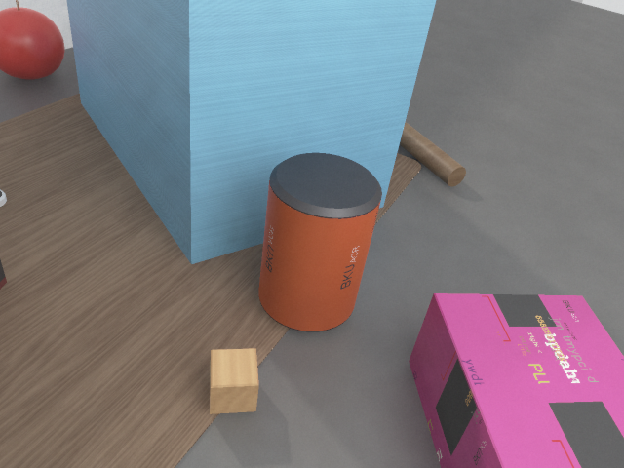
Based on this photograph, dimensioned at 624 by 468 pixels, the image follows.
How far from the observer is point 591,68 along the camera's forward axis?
0.982 meters

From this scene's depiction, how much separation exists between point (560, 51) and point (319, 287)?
920 millimetres

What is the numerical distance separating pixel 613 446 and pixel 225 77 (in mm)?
305

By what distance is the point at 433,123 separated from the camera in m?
0.705

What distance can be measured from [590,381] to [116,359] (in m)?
0.287

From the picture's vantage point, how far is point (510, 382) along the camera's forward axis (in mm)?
293

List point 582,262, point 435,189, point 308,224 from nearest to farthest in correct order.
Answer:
point 308,224 → point 582,262 → point 435,189

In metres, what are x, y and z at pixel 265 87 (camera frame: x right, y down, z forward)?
(-0.032, -0.101, 0.374)

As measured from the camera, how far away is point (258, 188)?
0.426 meters

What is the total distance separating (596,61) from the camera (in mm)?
1020

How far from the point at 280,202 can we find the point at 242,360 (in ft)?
0.325

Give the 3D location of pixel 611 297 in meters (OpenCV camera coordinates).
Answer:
(0.263, 0.056, 0.470)

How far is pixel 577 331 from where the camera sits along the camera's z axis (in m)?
0.332

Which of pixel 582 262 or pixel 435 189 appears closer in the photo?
pixel 582 262

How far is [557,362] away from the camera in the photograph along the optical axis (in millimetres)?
309

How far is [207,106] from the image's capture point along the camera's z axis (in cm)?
35.8

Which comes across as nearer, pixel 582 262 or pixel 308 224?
pixel 308 224
